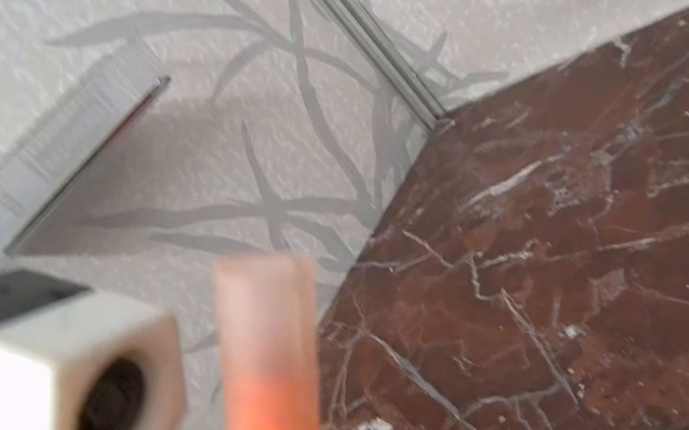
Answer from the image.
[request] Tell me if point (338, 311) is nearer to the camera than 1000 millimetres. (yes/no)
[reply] yes
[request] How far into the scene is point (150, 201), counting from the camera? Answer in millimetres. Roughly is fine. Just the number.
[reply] 674
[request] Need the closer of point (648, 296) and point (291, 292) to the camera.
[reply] point (291, 292)
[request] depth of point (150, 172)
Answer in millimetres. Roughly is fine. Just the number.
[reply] 679
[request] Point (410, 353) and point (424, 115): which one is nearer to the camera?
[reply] point (410, 353)
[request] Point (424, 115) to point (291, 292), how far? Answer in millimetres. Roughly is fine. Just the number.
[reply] 840
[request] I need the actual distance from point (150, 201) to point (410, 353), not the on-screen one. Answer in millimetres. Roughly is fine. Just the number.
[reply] 374
